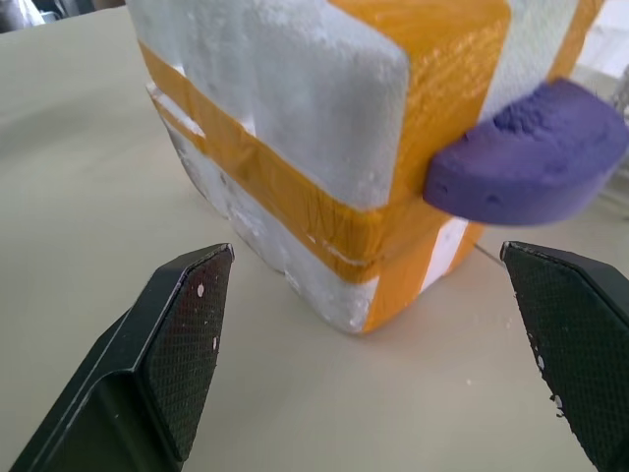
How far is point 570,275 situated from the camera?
75 millimetres

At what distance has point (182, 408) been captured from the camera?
6.9 centimetres

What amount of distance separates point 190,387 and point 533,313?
7.7cm

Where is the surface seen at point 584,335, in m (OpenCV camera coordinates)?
(0.050, 0.018, 0.070)

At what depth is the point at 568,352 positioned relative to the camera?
0.075 meters

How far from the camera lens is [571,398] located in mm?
73

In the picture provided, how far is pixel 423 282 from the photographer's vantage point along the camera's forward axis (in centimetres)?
25.2

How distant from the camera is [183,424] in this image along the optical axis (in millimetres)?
69

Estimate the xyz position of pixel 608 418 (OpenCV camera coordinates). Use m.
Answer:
(0.050, 0.031, 0.064)

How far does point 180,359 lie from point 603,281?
0.079 metres

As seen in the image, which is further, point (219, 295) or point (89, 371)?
point (219, 295)

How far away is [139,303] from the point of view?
0.068 meters

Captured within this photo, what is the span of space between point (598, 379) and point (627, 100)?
32.0 cm

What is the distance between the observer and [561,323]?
7.7cm

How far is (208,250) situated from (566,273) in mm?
78

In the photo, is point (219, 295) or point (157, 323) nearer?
point (157, 323)

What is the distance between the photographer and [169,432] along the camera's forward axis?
0.211 ft

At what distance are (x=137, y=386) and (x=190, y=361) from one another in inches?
0.62

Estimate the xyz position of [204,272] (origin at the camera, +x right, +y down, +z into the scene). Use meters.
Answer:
(-0.023, 0.008, 0.084)
